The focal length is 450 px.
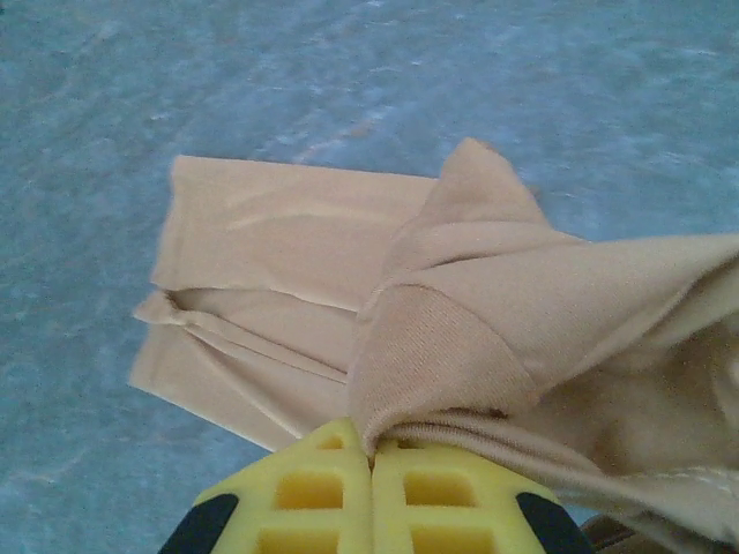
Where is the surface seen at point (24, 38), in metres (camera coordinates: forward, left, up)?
(0.533, 0.415, 0.279)

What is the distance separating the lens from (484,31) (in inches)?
12.51

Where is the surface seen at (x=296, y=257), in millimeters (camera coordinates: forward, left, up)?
(357, 62, 12)

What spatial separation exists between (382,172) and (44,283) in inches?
15.39

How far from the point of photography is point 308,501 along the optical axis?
73mm

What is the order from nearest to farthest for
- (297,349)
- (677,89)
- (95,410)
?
(677,89), (297,349), (95,410)

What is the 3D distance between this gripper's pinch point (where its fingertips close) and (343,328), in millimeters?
242

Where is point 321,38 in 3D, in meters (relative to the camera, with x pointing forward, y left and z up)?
(0.370, 0.043, 0.194)

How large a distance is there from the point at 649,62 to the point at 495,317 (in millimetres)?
281

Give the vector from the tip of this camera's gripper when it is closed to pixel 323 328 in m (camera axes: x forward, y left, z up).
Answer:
(0.248, 0.038, -0.006)

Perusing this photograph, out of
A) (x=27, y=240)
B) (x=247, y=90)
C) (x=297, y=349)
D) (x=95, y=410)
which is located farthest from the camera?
(x=27, y=240)

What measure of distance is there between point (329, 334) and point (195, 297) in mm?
133

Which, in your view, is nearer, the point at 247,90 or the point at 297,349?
the point at 297,349

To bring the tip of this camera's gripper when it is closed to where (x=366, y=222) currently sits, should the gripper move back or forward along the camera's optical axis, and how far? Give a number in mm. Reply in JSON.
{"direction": "forward", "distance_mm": 244}

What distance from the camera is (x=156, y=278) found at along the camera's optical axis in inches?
15.92

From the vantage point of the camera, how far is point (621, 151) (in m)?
0.28

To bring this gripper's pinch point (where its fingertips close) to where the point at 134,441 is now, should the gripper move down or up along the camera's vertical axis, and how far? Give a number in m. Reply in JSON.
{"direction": "down", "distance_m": 0.116}

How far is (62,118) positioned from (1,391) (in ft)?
1.00

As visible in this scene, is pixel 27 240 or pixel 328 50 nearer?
pixel 328 50

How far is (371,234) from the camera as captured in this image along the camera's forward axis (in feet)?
1.10

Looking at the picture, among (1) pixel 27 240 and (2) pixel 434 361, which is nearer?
(2) pixel 434 361

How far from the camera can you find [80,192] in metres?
0.47

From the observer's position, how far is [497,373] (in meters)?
0.08

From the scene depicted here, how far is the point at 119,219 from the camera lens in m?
0.44

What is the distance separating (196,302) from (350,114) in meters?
0.20

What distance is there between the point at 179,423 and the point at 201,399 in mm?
35

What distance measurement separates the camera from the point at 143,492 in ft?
1.29
